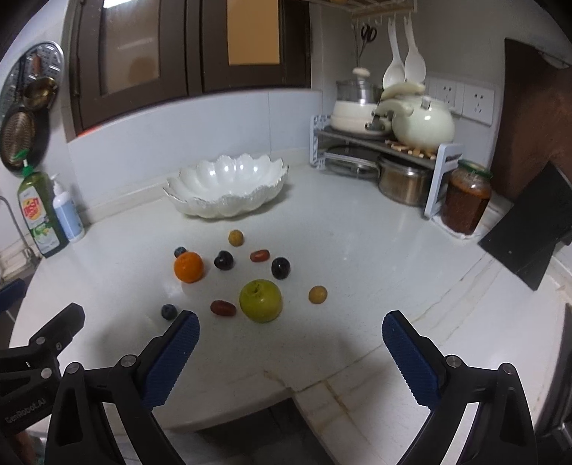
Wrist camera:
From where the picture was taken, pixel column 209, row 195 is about twenty-one inches away.
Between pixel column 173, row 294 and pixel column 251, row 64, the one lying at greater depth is pixel column 251, row 64.
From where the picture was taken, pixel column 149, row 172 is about twenty-one inches away.
